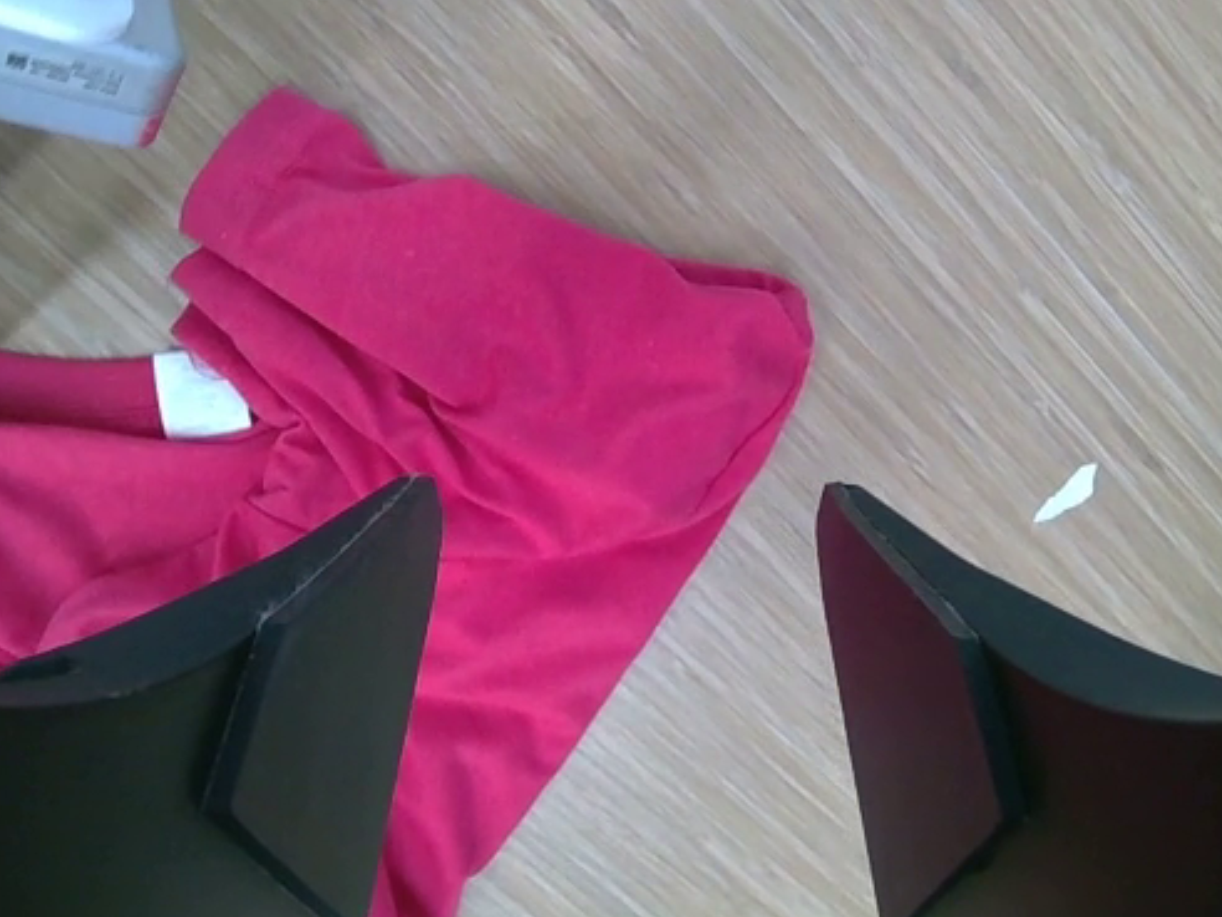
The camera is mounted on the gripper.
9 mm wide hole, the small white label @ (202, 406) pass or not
no

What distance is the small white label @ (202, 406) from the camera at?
roughly 288 mm

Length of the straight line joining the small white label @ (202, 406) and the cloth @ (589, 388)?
roughly 115 mm

